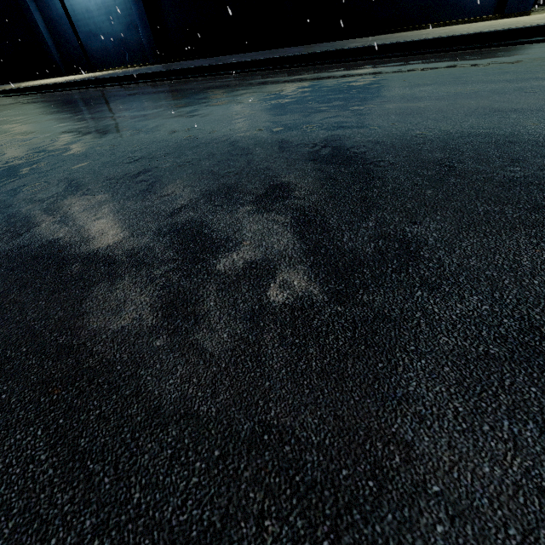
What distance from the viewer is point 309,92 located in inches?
185

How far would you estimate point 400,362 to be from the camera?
34.4 inches

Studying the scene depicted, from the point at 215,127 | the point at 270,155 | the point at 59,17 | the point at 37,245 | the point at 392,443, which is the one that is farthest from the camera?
the point at 59,17

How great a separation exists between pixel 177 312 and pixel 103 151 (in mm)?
3202

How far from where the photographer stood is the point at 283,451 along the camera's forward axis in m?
0.73

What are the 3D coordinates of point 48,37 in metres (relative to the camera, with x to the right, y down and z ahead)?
(-16.96, -17.86, 20.67)

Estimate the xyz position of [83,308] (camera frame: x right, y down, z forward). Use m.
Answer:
(-0.86, 0.16, 1.24)

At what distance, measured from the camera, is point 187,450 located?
75cm

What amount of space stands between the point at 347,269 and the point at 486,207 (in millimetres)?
916

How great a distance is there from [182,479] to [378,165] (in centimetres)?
216

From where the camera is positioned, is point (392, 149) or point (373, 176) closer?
point (373, 176)

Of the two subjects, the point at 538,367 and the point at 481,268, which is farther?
the point at 481,268

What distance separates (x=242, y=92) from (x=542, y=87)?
4.75m

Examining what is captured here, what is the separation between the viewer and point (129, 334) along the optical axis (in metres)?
1.09

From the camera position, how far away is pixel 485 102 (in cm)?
298

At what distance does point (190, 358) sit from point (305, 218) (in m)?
1.01

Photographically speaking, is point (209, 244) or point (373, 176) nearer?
point (209, 244)

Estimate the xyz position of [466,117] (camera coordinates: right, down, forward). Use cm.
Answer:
(191, -153, 268)

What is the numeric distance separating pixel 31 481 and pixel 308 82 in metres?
6.76

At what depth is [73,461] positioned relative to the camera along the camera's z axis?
77cm

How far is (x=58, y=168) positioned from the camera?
118 inches

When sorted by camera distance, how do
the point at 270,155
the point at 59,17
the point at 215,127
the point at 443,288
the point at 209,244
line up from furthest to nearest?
the point at 59,17
the point at 215,127
the point at 270,155
the point at 209,244
the point at 443,288

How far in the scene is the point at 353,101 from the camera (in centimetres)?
377
